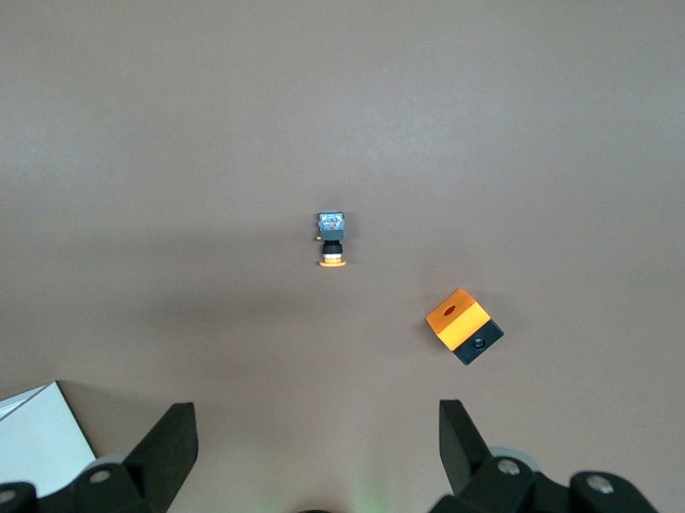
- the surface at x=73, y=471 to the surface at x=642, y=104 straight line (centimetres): 99
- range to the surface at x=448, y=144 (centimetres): 59
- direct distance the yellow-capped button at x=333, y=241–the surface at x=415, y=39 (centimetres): 30
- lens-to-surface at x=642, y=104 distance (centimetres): 58
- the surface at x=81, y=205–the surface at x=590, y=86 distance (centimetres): 75
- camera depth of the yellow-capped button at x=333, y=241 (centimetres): 59
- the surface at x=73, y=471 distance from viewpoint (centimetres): 61
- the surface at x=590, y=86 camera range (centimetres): 58
